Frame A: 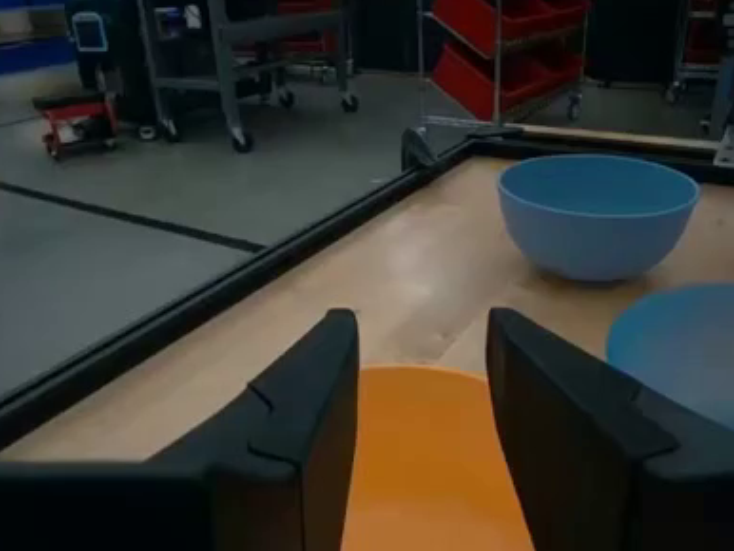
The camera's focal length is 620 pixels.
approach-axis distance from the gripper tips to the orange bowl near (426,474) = 5.3 in
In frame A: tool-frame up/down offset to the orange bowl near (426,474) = Down: 5.9 in
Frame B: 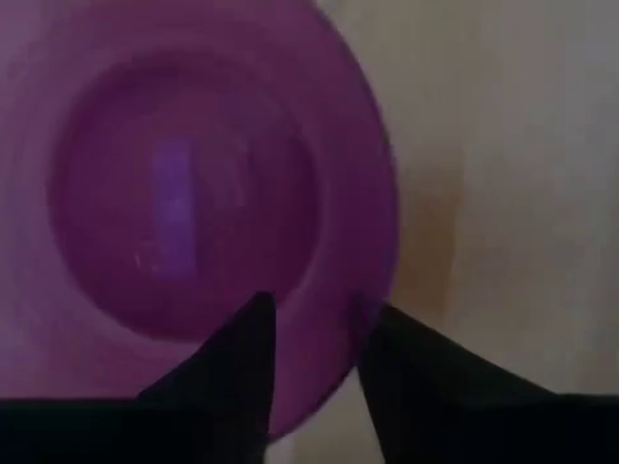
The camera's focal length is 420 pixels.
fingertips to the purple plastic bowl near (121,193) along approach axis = 1.3 in
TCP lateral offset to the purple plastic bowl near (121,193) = Left: 2.4 in
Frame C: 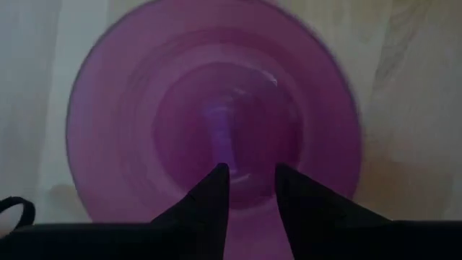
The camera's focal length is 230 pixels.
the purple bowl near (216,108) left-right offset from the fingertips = Left: 0.8 in
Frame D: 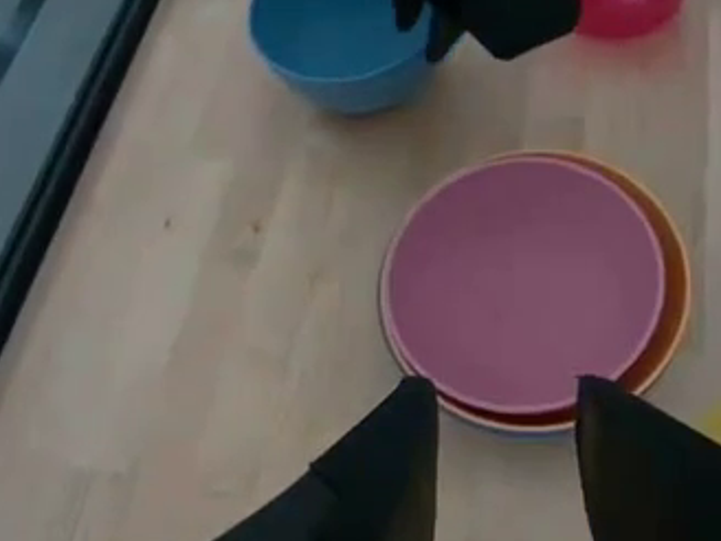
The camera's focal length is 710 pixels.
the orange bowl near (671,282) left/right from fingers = Right: 4.2 in
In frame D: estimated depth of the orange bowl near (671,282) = 14.8 in
